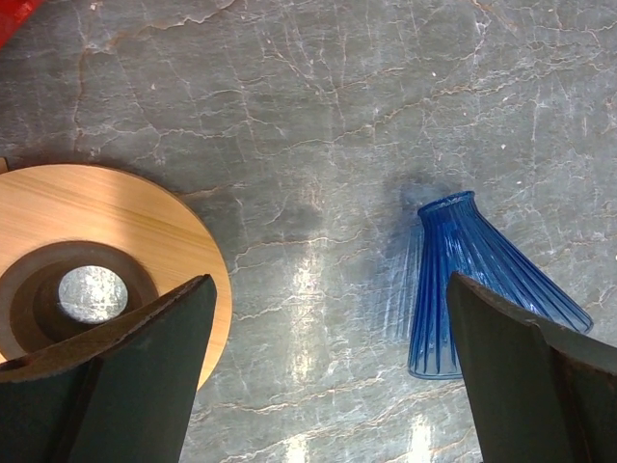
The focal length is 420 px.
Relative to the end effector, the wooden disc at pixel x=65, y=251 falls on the left.
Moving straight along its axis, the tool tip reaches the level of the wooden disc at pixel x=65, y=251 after 17 millimeters.
